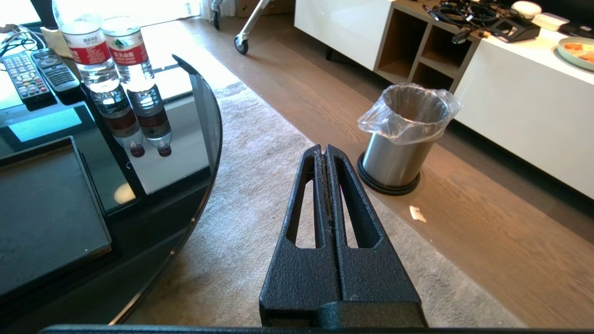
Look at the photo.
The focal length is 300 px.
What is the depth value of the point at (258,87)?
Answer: 145.4cm
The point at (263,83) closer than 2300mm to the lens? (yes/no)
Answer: yes
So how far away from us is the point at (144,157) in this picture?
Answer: 48.5cm
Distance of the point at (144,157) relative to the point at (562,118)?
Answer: 112.3cm
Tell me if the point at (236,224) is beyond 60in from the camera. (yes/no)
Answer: no
